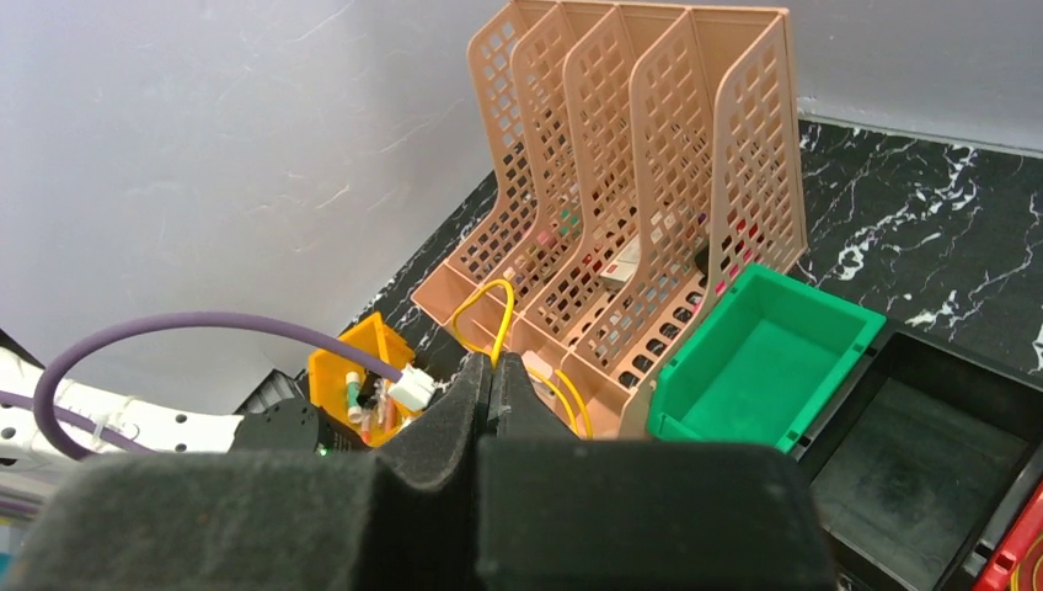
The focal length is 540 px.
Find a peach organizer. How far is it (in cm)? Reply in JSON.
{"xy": [638, 105], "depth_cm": 43.3}
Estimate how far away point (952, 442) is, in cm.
41.6
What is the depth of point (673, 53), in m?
0.434
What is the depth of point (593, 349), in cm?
54.4
